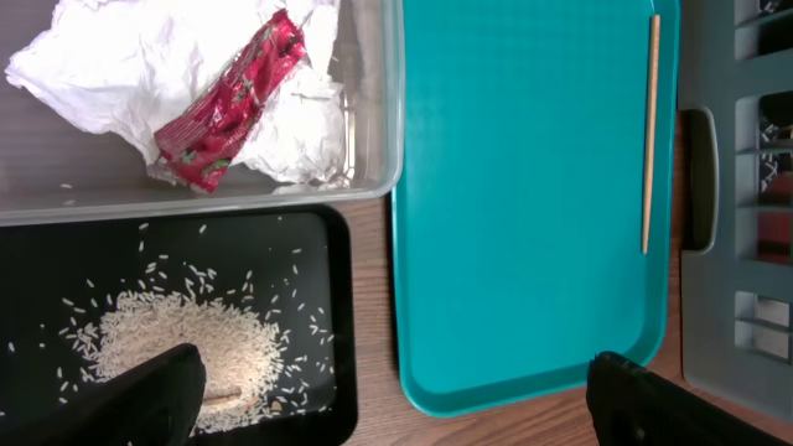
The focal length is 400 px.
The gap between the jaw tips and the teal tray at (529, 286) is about 32.2 cm.
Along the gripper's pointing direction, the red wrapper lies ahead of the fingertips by 16.5 cm.
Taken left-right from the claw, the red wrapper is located 11.8 cm to the left.
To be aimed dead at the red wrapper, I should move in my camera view up.
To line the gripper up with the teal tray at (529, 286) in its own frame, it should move 12.8 cm to the right and 15.4 cm down.
